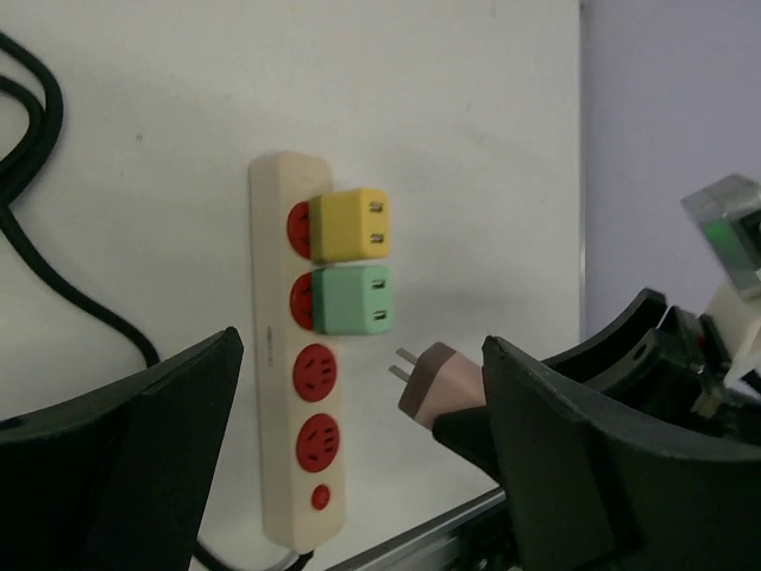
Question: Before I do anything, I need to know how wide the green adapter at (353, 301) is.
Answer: 48 mm

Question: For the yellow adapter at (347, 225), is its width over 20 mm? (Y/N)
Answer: Y

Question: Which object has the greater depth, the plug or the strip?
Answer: The strip

